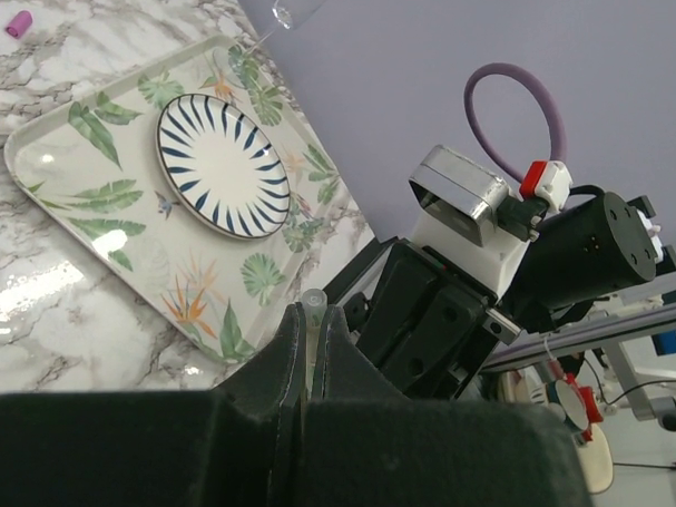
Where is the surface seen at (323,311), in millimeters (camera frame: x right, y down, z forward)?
(-4, 18, 132)

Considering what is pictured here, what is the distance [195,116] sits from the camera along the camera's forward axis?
1.814 feet

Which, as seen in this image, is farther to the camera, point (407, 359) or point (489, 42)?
point (489, 42)

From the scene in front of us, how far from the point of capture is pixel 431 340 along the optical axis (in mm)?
220

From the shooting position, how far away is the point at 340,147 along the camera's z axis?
85.4 cm

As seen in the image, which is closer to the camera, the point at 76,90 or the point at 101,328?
the point at 101,328

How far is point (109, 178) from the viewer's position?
0.441m

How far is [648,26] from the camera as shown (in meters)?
0.605

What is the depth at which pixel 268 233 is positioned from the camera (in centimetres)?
56.4

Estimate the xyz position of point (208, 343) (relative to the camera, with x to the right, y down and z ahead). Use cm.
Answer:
(-13.7, 9.6, 46.0)

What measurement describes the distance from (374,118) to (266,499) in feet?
2.626

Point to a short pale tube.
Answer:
(313,299)

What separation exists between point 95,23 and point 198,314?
36.3 cm

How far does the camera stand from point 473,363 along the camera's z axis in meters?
0.241

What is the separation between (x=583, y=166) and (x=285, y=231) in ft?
1.603

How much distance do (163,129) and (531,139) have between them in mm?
569

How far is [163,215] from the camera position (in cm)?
47.3

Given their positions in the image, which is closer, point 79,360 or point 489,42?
point 79,360
